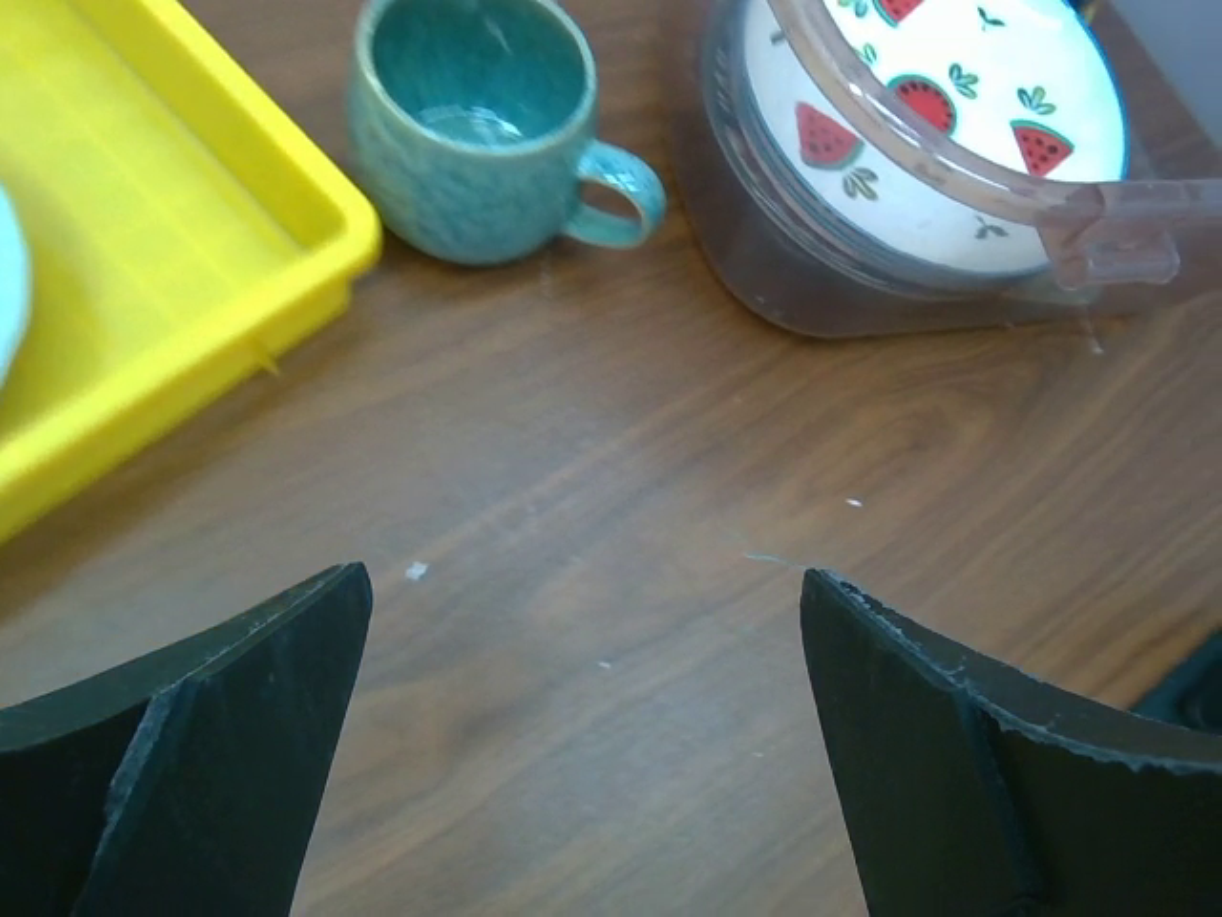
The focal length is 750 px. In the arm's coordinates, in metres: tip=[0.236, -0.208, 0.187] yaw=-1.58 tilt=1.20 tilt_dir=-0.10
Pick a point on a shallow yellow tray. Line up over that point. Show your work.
Shallow yellow tray: at (197, 237)
Spot straight below the gripper: (499, 661)
Gap right in the image ~ -0.142 m
Gap up in the image ~ 0.174 m
Image right, in the arm's axes = (cos(yaw), sin(yaw)) = (cos(-1.58), sin(-1.58)) = (-0.009, -1.000)
Image up, in the arm's axes = (-sin(yaw), cos(yaw)) = (1.000, -0.009)
Move = gap right * image right + gap up * image up = -0.142 * (-0.009, -1.000) + 0.174 * (1.000, -0.009) = (0.175, 0.140) m
New position = tip + move = (0.236, -0.208) + (0.175, 0.140) = (0.411, -0.068) m
Distance to move = sqrt(0.175**2 + 0.140**2) = 0.224 m
Lined up to begin with (within 0.02 m)? 0.224 >= 0.02, so no
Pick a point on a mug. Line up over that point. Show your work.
Mug: at (472, 94)
Spot straight below the gripper: (499, 661)
Gap right in the image ~ -0.031 m
Gap up in the image ~ 0.263 m
Image right, in the arm's axes = (cos(yaw), sin(yaw)) = (cos(-1.58), sin(-1.58)) = (-0.009, -1.000)
Image up, in the arm's axes = (-sin(yaw), cos(yaw)) = (1.000, -0.009)
Move = gap right * image right + gap up * image up = -0.031 * (-0.009, -1.000) + 0.263 * (1.000, -0.009) = (0.263, 0.029) m
New position = tip + move = (0.236, -0.208) + (0.263, 0.029) = (0.499, -0.179) m
Distance to move = sqrt(0.263**2 + 0.029**2) = 0.265 m
Lined up to begin with (within 0.02 m)? 0.265 >= 0.02, so no
